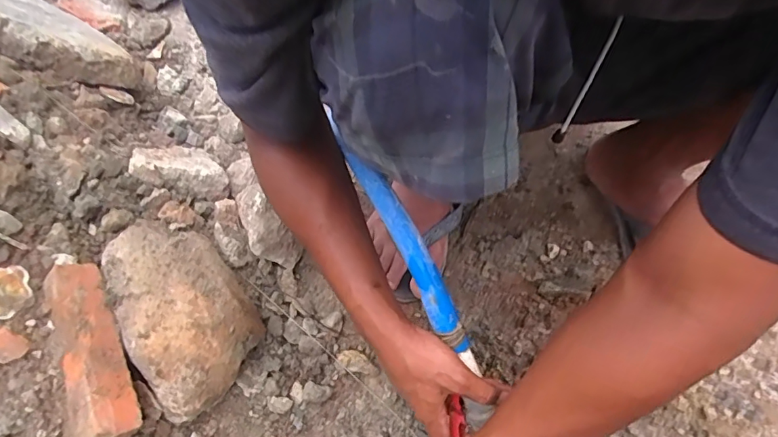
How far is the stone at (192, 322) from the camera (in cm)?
55.8
